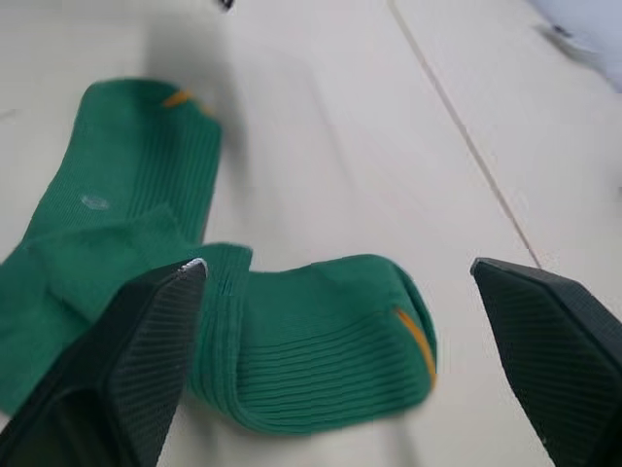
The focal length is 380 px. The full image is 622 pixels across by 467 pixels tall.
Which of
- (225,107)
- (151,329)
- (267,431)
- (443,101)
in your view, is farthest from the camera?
(443,101)

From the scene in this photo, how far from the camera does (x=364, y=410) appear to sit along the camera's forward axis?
5.89 inches

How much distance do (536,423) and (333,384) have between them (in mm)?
87

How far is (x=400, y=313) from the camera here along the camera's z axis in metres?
0.168

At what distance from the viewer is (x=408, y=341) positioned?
0.162m

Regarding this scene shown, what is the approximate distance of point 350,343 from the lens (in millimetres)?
160

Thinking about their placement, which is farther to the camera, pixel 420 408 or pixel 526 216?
pixel 526 216

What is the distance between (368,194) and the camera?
24.4 cm

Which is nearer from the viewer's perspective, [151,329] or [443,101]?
[151,329]

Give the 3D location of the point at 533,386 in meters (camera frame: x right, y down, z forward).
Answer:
(0.044, 0.031, 0.074)

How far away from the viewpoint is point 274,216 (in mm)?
202

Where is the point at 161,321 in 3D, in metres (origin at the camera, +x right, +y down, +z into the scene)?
(-0.028, 0.017, 0.071)

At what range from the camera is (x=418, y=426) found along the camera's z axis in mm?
155

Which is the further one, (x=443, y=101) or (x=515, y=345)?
(x=443, y=101)

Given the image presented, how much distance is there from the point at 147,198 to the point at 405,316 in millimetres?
132

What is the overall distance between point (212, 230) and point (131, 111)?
8.7 centimetres

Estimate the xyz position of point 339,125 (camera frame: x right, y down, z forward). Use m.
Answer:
(0.021, -0.077, 0.278)

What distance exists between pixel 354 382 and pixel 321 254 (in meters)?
0.067

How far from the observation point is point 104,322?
6.5 cm

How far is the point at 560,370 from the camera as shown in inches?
2.64

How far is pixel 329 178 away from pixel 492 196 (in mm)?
139

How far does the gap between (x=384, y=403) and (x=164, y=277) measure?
0.113 metres

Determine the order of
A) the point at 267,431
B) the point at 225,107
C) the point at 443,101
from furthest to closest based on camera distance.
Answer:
the point at 443,101 → the point at 225,107 → the point at 267,431
